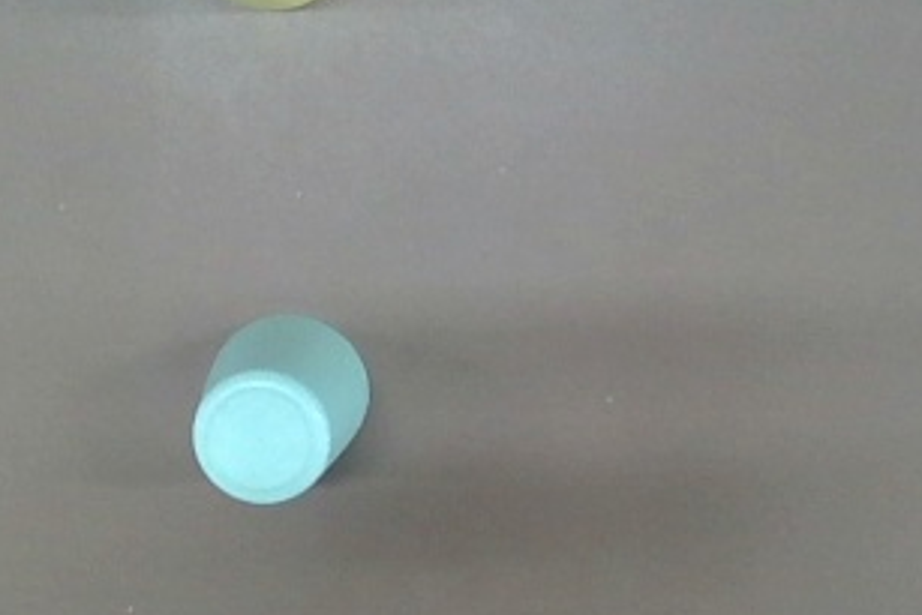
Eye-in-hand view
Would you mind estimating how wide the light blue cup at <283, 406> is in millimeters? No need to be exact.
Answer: 64
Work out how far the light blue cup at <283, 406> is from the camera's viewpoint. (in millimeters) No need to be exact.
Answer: 469
